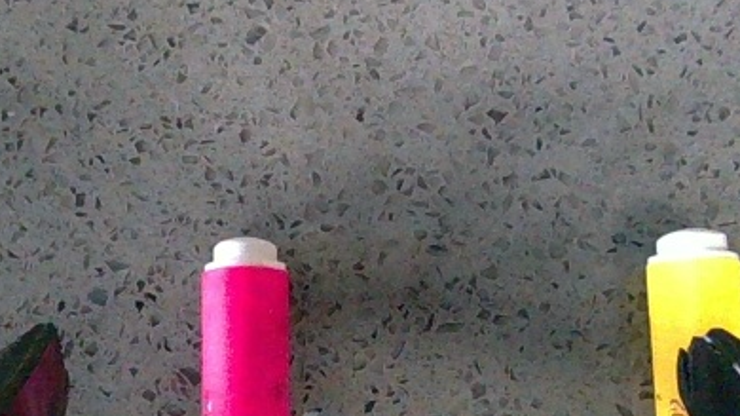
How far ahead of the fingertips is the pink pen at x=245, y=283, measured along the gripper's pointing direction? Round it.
~1 inch
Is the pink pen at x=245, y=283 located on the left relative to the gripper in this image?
yes
